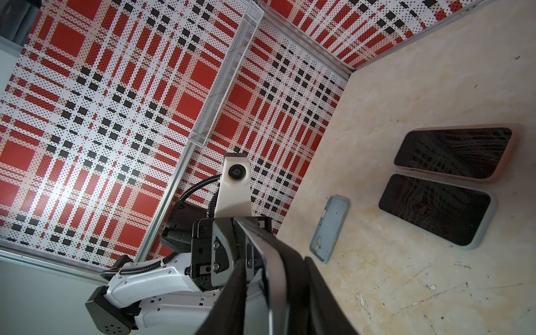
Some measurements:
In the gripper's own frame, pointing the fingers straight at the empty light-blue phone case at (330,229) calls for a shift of 14.9 cm to the right and 25.5 cm down.
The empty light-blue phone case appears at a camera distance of 46.2 cm.
